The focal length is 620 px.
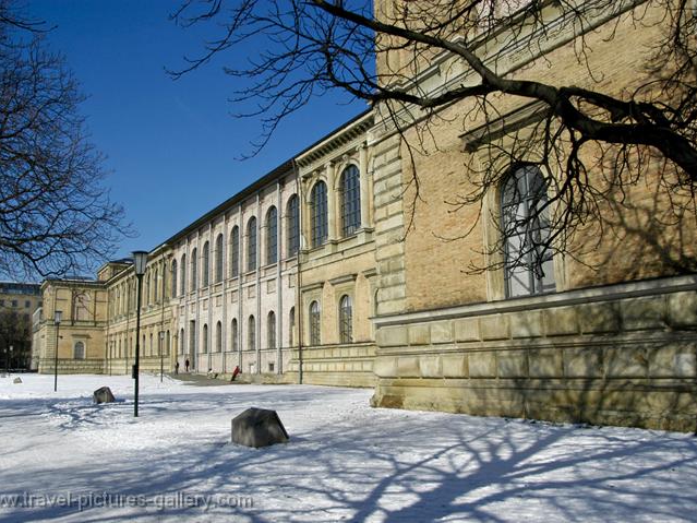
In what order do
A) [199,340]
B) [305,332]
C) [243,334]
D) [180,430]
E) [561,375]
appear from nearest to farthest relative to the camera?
[561,375], [180,430], [305,332], [243,334], [199,340]

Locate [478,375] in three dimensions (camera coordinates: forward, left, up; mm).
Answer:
(11543, -2417, -2114)

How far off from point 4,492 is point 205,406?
10.7 meters

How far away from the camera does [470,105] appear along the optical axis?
494 inches

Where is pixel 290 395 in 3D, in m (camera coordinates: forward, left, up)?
(21.47, 2.02, -4.67)

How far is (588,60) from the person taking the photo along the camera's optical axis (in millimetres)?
10240

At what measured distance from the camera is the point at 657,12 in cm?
916

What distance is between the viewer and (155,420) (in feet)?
45.5

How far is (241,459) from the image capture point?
27.7 feet

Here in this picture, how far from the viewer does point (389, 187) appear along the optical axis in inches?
569

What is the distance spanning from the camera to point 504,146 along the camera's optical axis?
1176 centimetres

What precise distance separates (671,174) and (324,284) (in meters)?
23.5

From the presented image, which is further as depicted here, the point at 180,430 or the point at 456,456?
the point at 180,430

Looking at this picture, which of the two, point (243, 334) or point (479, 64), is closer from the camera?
point (479, 64)

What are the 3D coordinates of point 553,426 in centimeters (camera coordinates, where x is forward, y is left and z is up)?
(956, -316, -254)

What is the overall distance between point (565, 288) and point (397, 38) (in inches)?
256

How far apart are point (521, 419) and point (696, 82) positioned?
18.8ft

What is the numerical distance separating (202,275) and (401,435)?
1604 inches

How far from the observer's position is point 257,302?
3825 cm

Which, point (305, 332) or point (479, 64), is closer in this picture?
point (479, 64)

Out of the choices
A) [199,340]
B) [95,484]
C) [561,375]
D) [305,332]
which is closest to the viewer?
[95,484]

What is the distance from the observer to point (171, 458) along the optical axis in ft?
29.1

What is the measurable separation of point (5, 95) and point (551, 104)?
11.3m
